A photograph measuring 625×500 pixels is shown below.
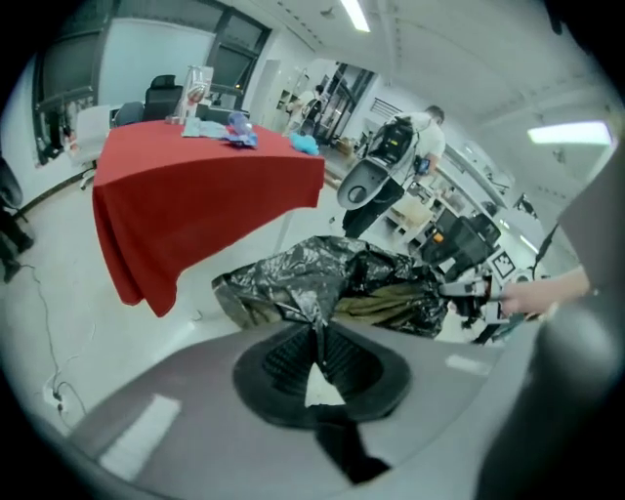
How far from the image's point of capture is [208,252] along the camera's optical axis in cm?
40.8

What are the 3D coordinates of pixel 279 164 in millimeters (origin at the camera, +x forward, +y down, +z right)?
(447, -273, -113)

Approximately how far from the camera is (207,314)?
0.687m

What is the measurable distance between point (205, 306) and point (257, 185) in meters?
0.763

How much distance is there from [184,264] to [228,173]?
28.4 centimetres

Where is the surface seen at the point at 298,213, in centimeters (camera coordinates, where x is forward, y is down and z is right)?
(172.4, -39.6, -18.5)

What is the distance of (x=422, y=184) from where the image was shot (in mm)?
2175

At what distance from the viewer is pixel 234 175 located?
13.03 inches

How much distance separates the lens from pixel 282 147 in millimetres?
509

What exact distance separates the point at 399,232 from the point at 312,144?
2719mm

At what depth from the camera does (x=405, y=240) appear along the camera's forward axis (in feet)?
6.620

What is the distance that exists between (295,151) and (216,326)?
963 mm

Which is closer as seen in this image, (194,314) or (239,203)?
(239,203)

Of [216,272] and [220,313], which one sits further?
[216,272]

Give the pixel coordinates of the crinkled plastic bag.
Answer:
(323, 284)

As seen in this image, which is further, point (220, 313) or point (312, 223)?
point (312, 223)

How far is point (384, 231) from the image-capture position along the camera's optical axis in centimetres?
242.3

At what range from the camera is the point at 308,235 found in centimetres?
151.6
